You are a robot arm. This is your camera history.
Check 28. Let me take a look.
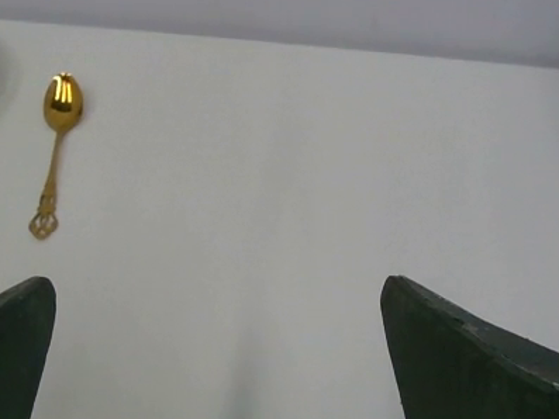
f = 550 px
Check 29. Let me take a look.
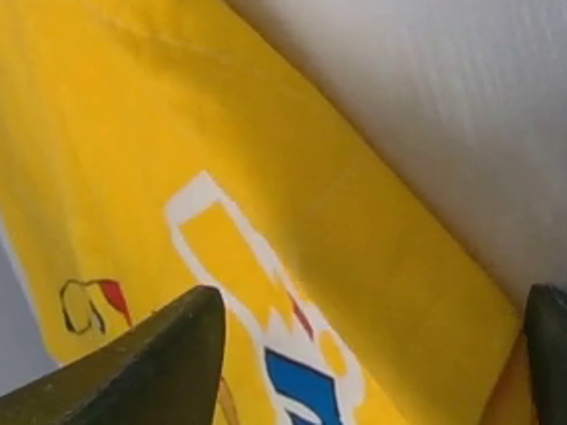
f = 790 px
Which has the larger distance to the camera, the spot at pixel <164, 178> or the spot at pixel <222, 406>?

spot at pixel <222, 406>

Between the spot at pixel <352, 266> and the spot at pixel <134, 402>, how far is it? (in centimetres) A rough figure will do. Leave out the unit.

7

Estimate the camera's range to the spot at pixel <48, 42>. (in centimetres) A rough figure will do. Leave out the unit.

34

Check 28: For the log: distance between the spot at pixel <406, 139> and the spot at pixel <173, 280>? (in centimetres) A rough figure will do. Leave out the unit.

23

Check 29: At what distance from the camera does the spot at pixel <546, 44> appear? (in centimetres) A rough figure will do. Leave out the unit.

12

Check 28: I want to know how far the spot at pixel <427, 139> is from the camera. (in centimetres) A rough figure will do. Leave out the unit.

48

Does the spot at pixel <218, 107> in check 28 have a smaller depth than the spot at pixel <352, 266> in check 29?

No

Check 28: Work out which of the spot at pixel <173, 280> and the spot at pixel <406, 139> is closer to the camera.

spot at pixel <173, 280>

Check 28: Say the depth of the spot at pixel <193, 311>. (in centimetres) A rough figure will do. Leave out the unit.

36

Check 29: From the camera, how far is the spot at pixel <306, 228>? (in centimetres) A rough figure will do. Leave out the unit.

17

